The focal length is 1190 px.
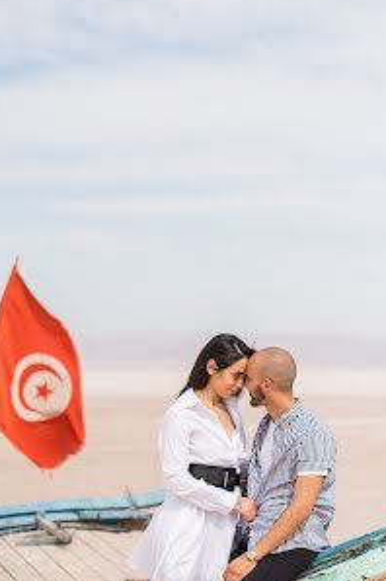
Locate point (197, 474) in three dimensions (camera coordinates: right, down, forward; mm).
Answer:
(26, 901, 5871)

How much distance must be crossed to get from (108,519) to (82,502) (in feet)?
0.99

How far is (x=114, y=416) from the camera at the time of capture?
28214 mm

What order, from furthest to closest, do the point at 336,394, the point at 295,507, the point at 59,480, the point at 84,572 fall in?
the point at 336,394 > the point at 59,480 > the point at 84,572 > the point at 295,507

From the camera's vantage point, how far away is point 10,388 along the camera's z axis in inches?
364

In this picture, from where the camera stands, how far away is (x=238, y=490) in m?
5.92

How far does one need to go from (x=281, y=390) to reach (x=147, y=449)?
16.4 metres

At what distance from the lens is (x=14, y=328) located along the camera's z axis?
9207 millimetres

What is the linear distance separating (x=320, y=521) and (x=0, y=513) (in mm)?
4985

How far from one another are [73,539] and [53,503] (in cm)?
67

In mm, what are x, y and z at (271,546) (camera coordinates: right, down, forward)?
(377, 1220, 5708)

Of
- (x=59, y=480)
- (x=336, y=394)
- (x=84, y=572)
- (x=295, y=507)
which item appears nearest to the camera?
(x=295, y=507)

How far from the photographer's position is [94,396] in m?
34.9

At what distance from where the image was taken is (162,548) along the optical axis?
19.2ft

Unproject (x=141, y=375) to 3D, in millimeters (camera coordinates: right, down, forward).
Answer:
(-2042, 3377, 47754)

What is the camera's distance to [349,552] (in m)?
5.81

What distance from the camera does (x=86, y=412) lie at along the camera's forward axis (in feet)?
96.9

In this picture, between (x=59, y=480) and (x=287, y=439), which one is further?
(x=59, y=480)

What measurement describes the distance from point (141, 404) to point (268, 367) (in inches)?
1043

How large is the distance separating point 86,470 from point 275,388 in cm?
1361

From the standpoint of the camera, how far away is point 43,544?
9744mm

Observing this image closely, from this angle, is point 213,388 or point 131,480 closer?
point 213,388

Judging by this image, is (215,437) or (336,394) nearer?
(215,437)
